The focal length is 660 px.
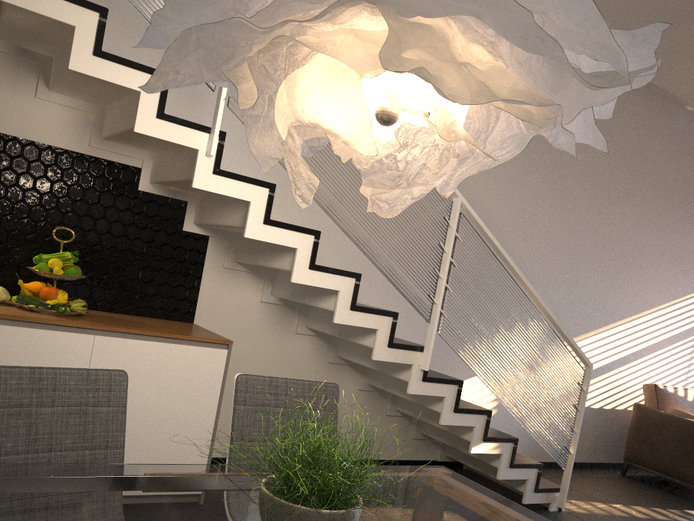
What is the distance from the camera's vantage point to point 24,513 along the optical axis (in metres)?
1.32

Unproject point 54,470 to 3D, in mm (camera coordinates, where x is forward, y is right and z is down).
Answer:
(1588, -719, 514)

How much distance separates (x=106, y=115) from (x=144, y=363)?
4.43 feet

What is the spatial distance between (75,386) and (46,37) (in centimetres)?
196

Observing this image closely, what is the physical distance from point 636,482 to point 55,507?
585cm

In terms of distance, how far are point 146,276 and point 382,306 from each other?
5.60ft

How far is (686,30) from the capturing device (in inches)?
184

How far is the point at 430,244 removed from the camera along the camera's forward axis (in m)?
3.69

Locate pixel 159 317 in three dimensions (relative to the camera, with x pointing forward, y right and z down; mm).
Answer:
(3833, -1096, 332)

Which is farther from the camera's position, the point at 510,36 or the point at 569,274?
the point at 569,274

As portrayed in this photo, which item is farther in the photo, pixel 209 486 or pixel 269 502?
pixel 209 486

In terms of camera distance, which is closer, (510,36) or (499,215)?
(510,36)

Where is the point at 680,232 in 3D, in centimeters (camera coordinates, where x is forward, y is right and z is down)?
(665, 330, -28)

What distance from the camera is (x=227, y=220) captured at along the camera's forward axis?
3470 mm

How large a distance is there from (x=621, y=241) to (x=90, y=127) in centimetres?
470

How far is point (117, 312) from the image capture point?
12.1 feet

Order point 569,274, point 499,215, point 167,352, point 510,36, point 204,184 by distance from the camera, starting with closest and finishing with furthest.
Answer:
point 510,36
point 204,184
point 167,352
point 499,215
point 569,274

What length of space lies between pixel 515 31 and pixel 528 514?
57.9 inches

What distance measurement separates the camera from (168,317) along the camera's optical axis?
3.86 metres

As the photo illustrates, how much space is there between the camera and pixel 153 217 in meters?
3.78

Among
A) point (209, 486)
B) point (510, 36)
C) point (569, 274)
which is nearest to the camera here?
point (510, 36)

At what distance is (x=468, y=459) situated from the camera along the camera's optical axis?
4.93 m

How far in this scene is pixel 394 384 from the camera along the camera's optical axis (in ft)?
14.5
